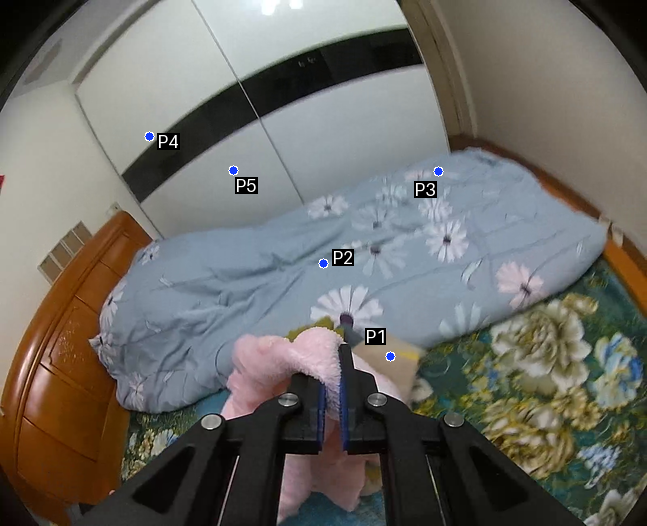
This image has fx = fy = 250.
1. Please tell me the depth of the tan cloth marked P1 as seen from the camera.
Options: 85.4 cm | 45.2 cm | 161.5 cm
45.2 cm
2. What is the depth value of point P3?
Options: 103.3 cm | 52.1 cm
103.3 cm
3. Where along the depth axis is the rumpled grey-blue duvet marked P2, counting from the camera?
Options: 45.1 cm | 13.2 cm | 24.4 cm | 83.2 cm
83.2 cm
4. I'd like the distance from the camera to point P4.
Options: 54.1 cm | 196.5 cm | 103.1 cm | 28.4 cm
103.1 cm
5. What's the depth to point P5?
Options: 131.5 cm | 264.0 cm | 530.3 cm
131.5 cm
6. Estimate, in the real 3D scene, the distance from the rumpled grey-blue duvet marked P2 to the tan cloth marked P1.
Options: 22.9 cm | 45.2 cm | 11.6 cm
45.2 cm
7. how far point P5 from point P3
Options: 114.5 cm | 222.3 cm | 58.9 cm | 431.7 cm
114.5 cm
